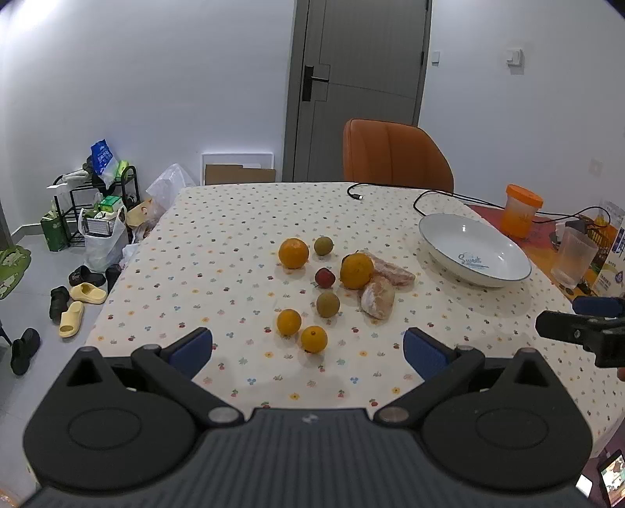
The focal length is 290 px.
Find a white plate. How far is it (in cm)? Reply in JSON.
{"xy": [469, 247], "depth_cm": 46.3}
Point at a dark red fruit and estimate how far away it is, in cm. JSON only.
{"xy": [324, 277], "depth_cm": 34.0}
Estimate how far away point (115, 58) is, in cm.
117.3
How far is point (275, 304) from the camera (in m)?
0.317
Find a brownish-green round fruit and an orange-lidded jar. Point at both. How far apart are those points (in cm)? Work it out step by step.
Brownish-green round fruit: at (328, 304), depth ≈ 29.8 cm
Orange-lidded jar: at (524, 203), depth ≈ 52.2 cm
Gap in the image plane ≈ 50.1 cm
Depth gap = 52.2 − 29.8 = 22.4 cm
Distance = √(gap in the image plane² + depth gap²) = √(50.1² + 22.4²) = 54.9 cm
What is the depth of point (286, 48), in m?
1.391
